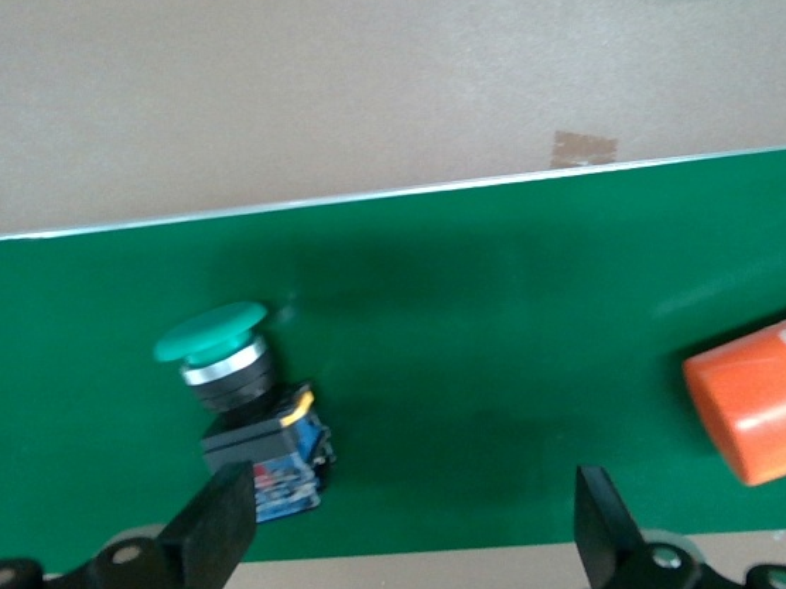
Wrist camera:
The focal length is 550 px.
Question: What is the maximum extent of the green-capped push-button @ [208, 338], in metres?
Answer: Approx. 0.041 meters.

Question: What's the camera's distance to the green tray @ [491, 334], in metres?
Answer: Approx. 0.203 meters.

